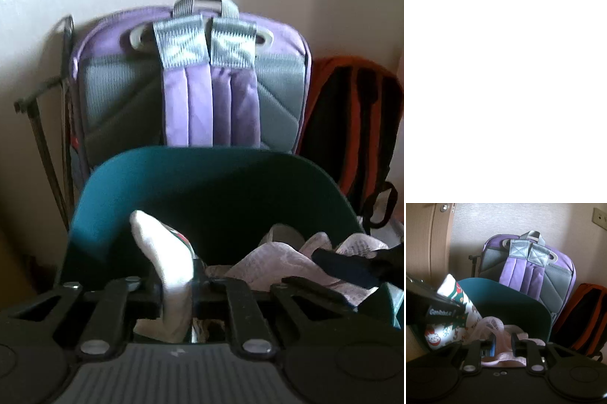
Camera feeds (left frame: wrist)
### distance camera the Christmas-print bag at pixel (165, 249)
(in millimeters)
around 111 mm

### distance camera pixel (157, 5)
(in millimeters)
around 365 mm

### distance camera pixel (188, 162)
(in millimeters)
around 271 mm

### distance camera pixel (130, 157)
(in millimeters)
around 248 mm

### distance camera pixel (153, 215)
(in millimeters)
around 302 mm

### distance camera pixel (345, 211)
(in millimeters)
around 212 mm

